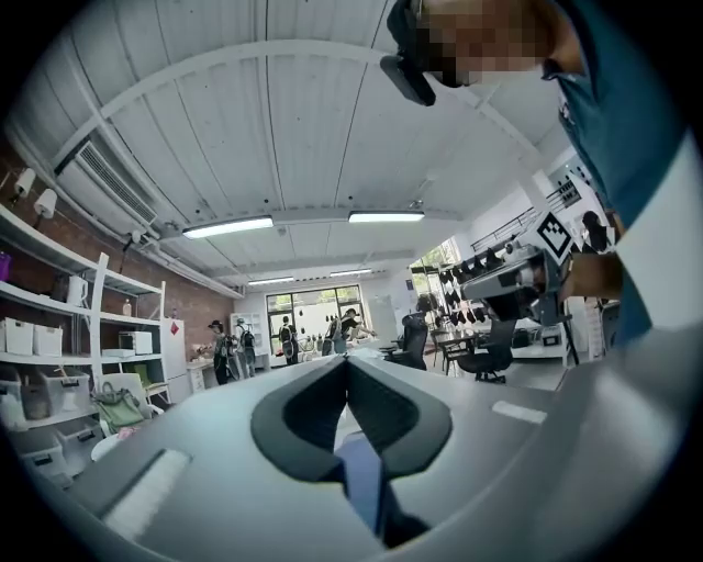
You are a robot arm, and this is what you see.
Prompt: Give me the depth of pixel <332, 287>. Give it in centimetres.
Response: 578.1 centimetres

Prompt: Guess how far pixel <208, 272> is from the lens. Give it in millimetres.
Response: 3593 millimetres

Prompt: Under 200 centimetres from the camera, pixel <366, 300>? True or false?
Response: false

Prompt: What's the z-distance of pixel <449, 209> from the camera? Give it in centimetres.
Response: 298.3 centimetres

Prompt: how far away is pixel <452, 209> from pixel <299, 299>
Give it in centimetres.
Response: 508.3 centimetres

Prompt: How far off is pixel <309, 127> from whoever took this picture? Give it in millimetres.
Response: 1245 millimetres

